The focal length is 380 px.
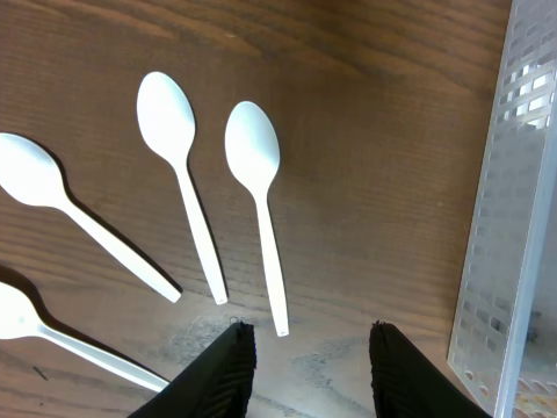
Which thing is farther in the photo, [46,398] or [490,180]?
[46,398]

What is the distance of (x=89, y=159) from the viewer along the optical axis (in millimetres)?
275

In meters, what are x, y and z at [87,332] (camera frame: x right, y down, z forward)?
(-0.134, 0.088, 0.276)

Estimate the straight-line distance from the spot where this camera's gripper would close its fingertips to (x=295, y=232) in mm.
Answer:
181

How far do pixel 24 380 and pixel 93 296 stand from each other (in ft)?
0.248

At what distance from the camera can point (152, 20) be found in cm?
27.3

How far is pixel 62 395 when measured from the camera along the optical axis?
277 millimetres

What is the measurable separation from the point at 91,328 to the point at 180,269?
75mm

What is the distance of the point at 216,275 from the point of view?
0.275 meters

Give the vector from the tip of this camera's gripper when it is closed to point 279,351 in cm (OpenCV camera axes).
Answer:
(-0.6, 7.0, 18.2)

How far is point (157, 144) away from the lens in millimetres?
273

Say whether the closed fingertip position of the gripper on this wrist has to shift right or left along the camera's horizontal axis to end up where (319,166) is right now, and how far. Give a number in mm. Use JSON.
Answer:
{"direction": "right", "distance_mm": 24}

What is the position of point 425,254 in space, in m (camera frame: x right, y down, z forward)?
(0.111, 0.034, 0.275)

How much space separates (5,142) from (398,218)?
11.10 inches

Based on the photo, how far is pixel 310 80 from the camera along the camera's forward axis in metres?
0.274

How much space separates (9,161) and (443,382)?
11.99 inches

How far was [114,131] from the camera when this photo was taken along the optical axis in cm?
27.4

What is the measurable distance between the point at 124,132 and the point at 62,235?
3.30 inches

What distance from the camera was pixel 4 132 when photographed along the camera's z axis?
0.275 meters

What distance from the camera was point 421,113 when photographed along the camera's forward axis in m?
0.274

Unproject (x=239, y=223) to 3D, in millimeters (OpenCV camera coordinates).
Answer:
(-27, 10, 275)

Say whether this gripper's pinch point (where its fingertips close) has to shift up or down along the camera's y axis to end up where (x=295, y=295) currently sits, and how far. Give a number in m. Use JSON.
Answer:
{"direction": "down", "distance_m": 0.029}

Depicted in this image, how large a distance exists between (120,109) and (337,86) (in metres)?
0.155

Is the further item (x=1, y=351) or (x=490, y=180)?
(x=1, y=351)
